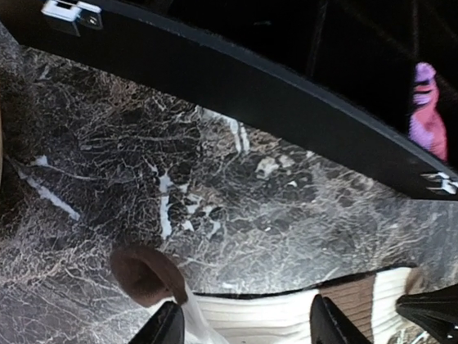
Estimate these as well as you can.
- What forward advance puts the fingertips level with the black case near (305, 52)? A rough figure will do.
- 9 centimetres
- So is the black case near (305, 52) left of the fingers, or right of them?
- Right
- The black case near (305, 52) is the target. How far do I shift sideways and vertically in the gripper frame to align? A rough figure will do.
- Right: 3 centimetres; up: 8 centimetres
